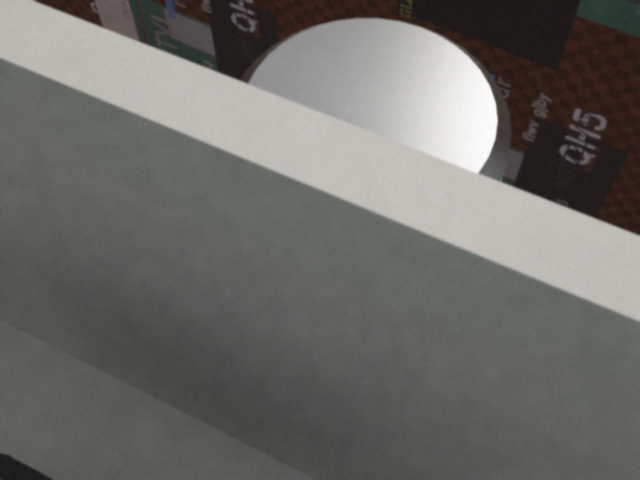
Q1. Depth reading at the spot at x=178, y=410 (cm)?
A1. 27.9

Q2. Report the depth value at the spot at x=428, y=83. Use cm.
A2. 19.4

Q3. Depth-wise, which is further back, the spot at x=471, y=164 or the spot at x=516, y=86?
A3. spot at x=516, y=86

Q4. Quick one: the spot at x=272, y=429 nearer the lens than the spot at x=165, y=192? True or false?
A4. false

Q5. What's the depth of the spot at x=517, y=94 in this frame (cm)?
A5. 64.8

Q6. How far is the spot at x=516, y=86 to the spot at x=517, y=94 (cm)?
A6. 0.8

